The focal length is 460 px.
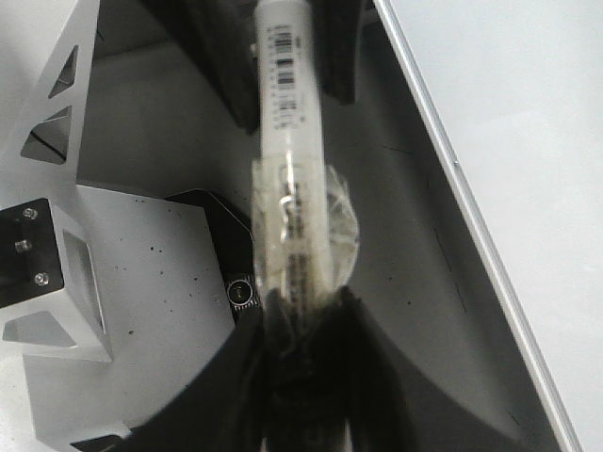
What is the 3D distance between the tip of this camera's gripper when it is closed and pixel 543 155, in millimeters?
316

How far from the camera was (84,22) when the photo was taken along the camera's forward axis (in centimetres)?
38.9

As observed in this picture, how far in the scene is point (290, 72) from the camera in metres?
0.11

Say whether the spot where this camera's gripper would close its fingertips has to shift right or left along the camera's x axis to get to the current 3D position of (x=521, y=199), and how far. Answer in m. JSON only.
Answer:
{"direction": "right", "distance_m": 0.178}

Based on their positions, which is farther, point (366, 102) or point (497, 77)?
point (366, 102)

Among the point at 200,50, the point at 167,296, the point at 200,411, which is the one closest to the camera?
the point at 200,411

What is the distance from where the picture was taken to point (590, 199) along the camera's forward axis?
1.099 ft

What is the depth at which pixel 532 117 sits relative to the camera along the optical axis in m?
0.36

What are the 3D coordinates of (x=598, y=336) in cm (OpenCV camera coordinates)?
(21.8, 8.8, 34.0)

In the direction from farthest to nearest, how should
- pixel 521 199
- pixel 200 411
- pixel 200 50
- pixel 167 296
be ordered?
pixel 167 296 → pixel 521 199 → pixel 200 50 → pixel 200 411

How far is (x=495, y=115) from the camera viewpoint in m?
0.39

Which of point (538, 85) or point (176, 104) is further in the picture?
point (176, 104)

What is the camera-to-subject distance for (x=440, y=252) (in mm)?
1076

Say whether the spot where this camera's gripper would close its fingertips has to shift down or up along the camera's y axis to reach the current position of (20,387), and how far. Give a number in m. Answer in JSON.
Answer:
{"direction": "down", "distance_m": 0.116}

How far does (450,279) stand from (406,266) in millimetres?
101

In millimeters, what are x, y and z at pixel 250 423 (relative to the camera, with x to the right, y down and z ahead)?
(-7, 30, 66)

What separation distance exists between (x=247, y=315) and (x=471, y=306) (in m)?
1.03

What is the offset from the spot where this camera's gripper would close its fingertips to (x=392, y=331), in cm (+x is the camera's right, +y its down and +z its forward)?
(20.6, 22.8, 92.2)

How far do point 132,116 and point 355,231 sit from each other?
1167 mm

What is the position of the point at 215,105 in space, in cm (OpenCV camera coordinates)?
(-21.4, -28.0, 119.2)

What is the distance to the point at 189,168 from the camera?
1.15 meters

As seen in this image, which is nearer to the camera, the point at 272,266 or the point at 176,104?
the point at 272,266

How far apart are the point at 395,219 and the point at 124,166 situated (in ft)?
2.20

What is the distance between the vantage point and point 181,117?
118.1 cm

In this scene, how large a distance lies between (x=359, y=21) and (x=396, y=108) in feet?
3.69

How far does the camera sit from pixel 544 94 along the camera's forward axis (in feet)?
1.17

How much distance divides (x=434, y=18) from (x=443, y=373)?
0.80 m
